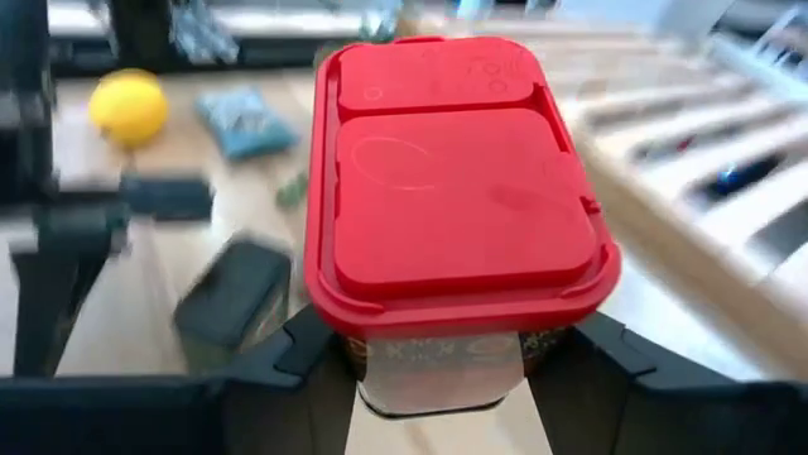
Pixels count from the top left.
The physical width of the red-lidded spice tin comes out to 4.8 centimeters.
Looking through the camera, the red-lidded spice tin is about 6.1 centimeters away.
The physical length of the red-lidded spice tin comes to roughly 8.0 centimeters.
